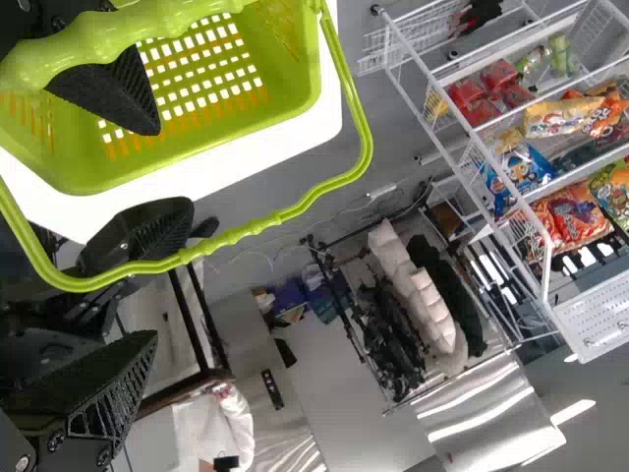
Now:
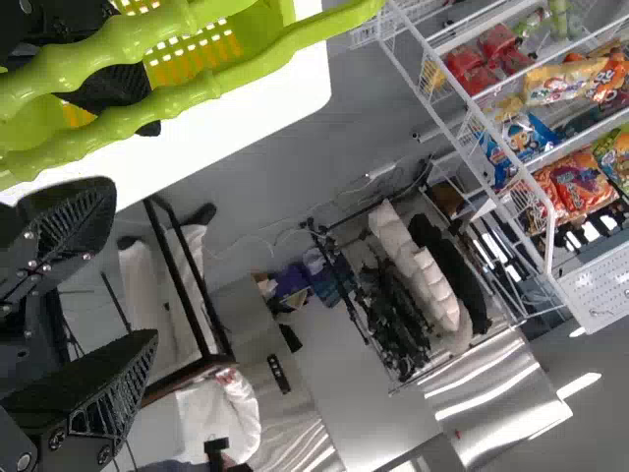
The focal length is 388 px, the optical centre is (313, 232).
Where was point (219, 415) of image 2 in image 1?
[214, 430]
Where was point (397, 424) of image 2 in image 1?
[389, 444]
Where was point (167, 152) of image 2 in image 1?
[184, 176]
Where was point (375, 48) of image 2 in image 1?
[382, 76]
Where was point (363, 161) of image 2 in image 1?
[364, 181]
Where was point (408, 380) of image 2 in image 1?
[402, 400]
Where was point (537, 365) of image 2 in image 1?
[531, 389]
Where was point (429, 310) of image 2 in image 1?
[426, 331]
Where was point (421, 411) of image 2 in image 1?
[413, 432]
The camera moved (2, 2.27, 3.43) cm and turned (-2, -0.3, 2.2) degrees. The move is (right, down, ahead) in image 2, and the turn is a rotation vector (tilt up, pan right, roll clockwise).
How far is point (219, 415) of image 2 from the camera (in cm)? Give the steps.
Same point in image 1: (214, 430)
Lens distortion: small
With the camera's turn undone = (214, 430) rotated by (2, 0.3, -2.2) degrees = (225, 417)
Parallax in x = 225 − 219 = 6 px, too small to triangulate
Depth by eye ≈ 186.4 cm
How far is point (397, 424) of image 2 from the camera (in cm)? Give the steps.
Same point in image 1: (389, 444)
Lens distortion: small
With the camera's turn undone = (389, 444) rotated by (2, 0.3, -2.2) degrees = (397, 424)
Parallax in x = 397 − 397 = 0 px, too small to triangulate
Depth by eye ≈ 428.4 cm
